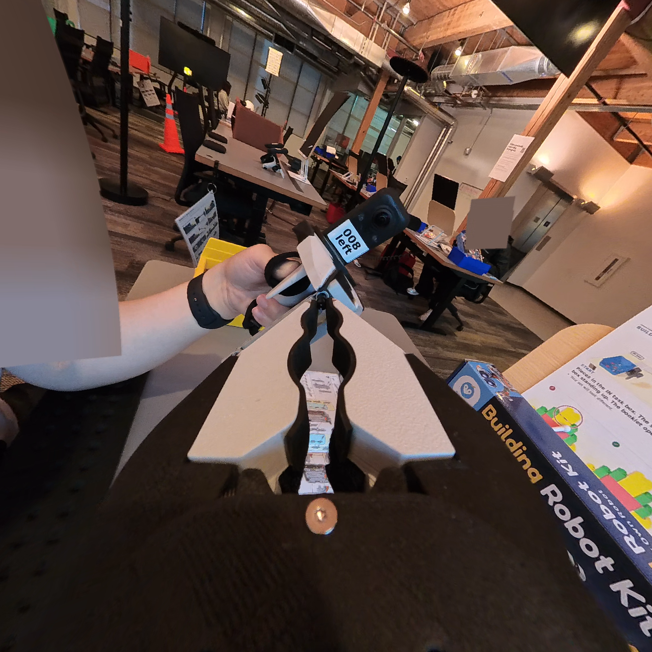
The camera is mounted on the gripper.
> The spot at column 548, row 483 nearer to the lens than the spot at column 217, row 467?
no
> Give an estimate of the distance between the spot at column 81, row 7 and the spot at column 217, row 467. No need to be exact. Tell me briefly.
My estimate is 28 ft.
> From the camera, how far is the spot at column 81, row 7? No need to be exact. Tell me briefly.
It's about 16 ft away.
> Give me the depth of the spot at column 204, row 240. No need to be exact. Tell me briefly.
Looks like 5 ft.
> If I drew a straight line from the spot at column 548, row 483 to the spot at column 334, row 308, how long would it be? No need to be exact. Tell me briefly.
Roughly 1 ft in a straight line.
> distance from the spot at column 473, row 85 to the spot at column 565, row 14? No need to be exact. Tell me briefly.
I get 8 ft.
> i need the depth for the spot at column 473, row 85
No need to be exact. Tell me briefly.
14 ft from the camera.
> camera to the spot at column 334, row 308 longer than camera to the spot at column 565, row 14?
no
